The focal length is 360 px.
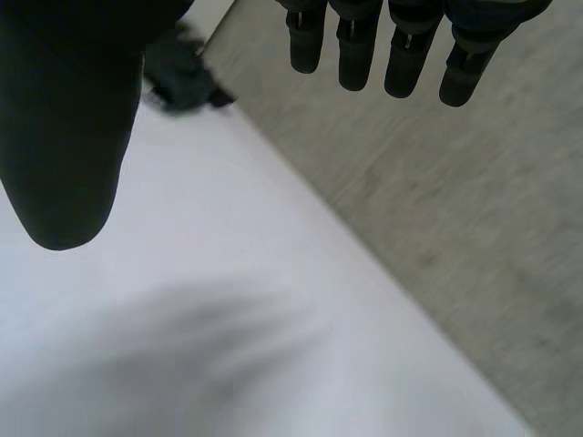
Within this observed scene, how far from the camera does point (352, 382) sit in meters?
0.308

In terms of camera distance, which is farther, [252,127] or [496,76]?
[252,127]

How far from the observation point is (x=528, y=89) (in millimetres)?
574

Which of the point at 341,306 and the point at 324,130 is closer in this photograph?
the point at 341,306

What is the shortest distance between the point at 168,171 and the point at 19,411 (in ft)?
0.876

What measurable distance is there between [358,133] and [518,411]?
544 millimetres

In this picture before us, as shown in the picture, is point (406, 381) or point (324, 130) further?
point (324, 130)

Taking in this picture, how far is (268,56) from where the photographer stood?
85.8 cm

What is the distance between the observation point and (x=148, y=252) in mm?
261

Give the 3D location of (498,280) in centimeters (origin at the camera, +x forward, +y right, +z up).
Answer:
(57.7, 34.0, -10.6)

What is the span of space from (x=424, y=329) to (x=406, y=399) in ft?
0.780

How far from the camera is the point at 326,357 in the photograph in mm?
312

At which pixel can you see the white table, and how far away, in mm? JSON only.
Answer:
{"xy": [229, 346], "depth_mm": 245}

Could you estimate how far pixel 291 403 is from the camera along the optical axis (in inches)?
9.52

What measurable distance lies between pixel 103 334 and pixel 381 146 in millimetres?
611

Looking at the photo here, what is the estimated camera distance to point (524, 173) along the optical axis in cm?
56.9

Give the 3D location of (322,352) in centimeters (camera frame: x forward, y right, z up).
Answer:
(31.2, 2.9, -12.0)

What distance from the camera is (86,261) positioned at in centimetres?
21.8
